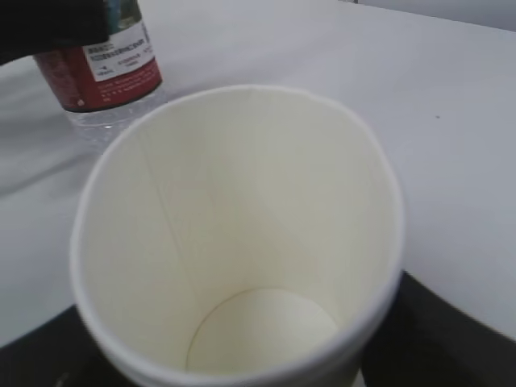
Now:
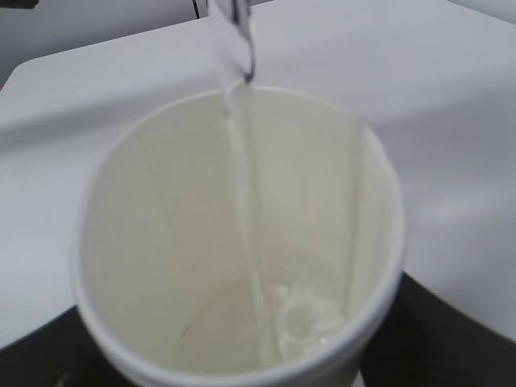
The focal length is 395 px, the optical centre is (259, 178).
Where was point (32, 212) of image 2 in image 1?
out of view
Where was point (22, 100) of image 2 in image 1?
out of view
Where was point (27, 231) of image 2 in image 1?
out of view
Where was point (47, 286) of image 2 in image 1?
out of view
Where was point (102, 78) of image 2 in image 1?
out of view
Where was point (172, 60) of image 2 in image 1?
out of view
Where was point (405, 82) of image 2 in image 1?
[207, 37]
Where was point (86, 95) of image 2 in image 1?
out of view
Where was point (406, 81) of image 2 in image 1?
[208, 35]
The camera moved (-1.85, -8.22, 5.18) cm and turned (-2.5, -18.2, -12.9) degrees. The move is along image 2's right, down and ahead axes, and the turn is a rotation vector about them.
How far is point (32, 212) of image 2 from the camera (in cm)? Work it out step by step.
Same point in image 1: out of view, so can't triangulate
Estimated depth ≈ 31.9 cm
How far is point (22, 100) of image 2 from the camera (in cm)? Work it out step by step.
Same point in image 1: out of view, so can't triangulate
Estimated depth ≈ 52.6 cm
